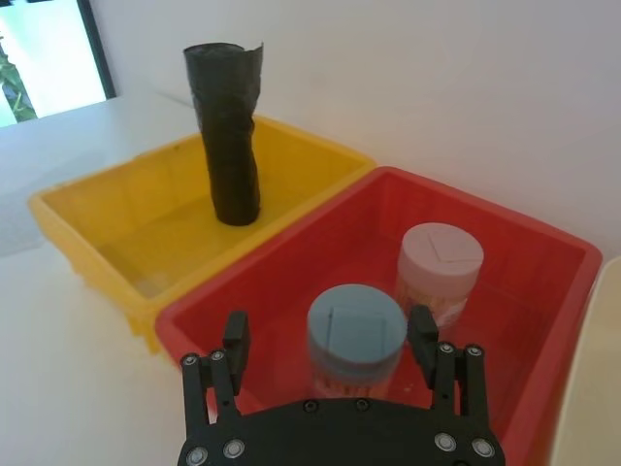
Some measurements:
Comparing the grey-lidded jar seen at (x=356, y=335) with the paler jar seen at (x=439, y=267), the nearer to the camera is the grey-lidded jar.
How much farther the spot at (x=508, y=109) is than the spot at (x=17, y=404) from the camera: 0.049 m.
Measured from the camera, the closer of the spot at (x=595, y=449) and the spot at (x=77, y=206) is the spot at (x=595, y=449).
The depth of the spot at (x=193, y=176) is 0.420 m.
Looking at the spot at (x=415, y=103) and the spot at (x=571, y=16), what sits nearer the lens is the spot at (x=571, y=16).
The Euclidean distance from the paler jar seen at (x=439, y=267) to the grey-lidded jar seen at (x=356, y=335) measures 0.073 m.
